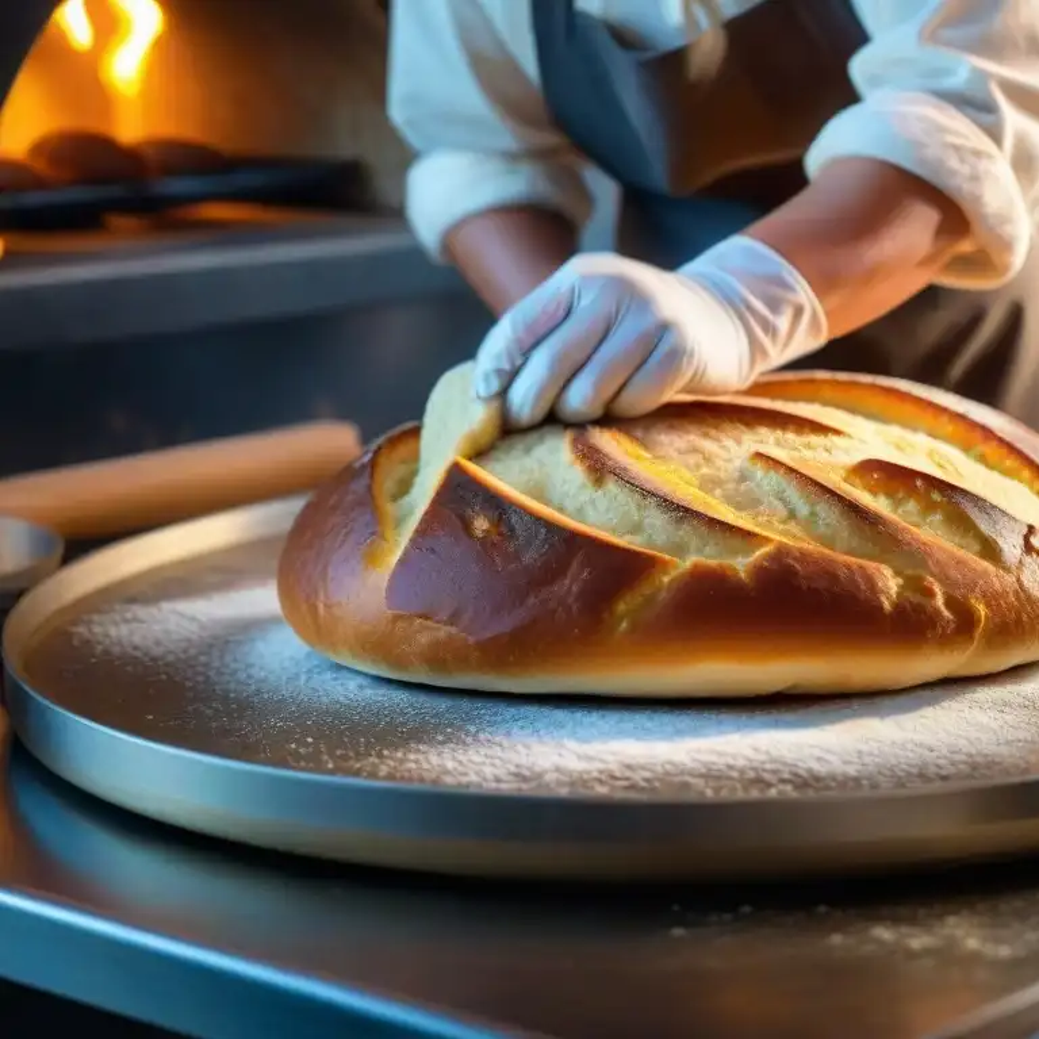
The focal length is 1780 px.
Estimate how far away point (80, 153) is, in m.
2.836
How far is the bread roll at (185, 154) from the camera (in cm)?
305.1
